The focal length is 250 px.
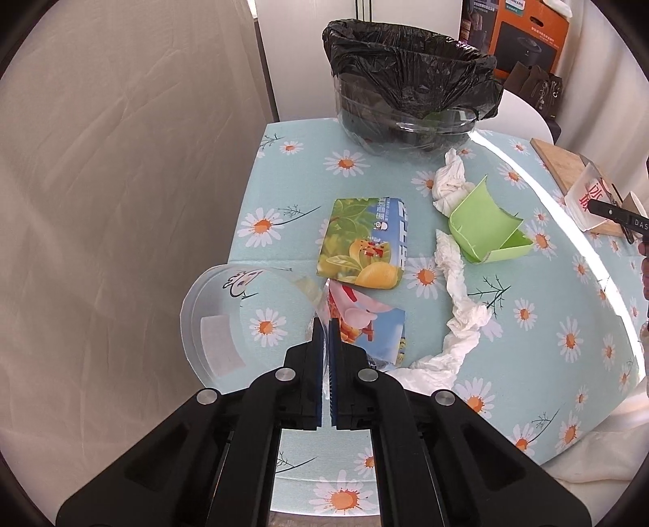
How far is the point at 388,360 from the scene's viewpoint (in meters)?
0.197

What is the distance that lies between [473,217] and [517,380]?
196 mm

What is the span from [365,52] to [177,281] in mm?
525

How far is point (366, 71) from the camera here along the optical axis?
0.215 m

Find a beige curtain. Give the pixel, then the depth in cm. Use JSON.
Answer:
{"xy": [121, 202], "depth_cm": 29.7}

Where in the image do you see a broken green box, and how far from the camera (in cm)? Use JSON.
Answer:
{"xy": [482, 226], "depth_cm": 24.9}

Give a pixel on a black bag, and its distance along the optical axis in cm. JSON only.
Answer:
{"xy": [405, 68], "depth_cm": 19.7}

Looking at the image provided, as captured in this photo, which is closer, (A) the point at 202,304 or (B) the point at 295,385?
(B) the point at 295,385

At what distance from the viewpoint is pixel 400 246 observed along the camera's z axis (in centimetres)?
24.7

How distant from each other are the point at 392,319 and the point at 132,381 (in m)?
0.417

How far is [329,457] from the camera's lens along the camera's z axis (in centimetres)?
18.3

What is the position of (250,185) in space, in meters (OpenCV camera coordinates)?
(-0.110, -0.115, 0.347)

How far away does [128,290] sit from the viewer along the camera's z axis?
318mm

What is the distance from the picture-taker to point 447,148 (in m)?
0.312

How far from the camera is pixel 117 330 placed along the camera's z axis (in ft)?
0.917

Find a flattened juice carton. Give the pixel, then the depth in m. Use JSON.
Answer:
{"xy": [365, 243], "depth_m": 0.247}

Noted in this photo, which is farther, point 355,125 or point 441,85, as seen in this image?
point 355,125

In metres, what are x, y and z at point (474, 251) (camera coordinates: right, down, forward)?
(0.166, -0.013, 0.241)

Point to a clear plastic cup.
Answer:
[227,307]

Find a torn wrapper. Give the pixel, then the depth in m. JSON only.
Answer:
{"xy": [373, 324], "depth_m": 0.220}

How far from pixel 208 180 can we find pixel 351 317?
22.25 inches

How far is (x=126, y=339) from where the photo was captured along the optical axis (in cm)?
29.8

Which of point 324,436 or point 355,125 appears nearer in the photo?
point 324,436
